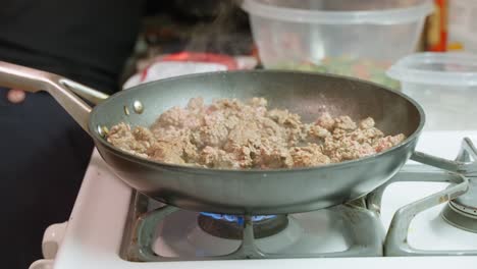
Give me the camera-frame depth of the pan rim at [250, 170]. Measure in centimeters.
76.7
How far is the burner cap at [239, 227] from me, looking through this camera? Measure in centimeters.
89.0
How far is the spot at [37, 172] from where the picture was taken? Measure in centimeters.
129.2
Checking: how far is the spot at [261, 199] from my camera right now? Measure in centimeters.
78.3
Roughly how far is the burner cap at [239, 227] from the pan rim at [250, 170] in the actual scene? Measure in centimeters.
13.6
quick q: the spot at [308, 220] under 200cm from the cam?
yes
